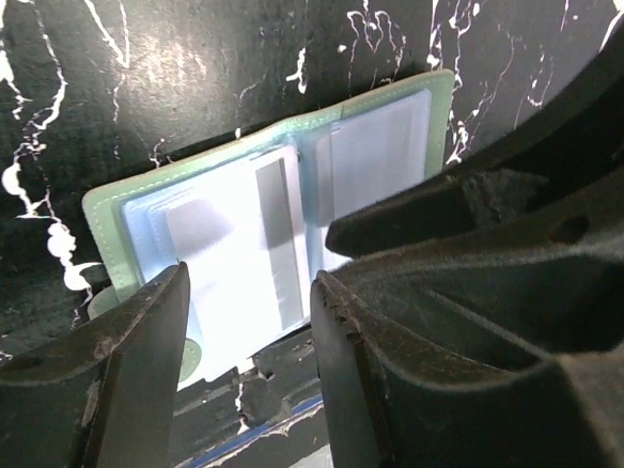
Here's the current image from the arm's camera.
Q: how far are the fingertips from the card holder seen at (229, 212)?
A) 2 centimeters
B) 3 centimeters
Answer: B
